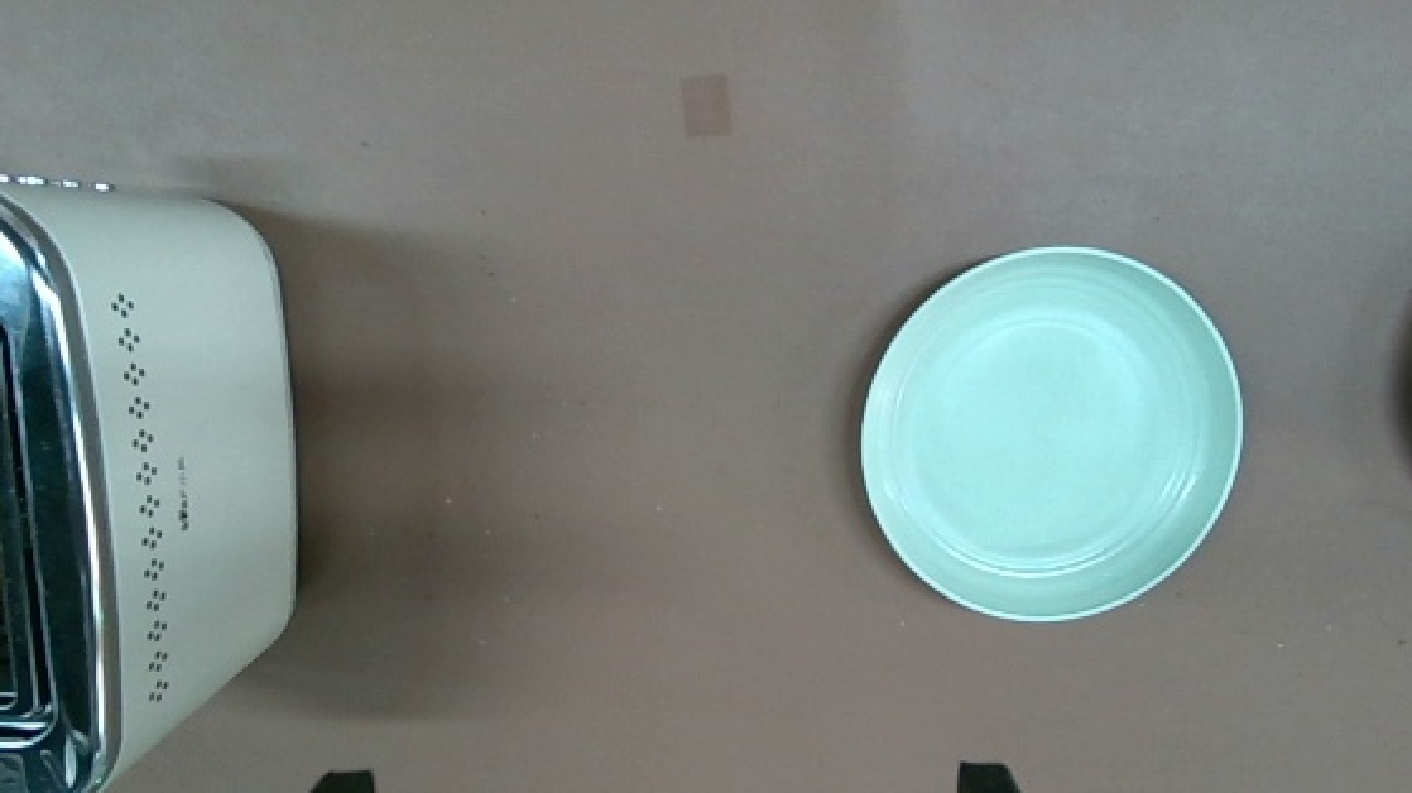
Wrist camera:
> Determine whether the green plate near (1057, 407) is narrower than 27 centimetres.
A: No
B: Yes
B
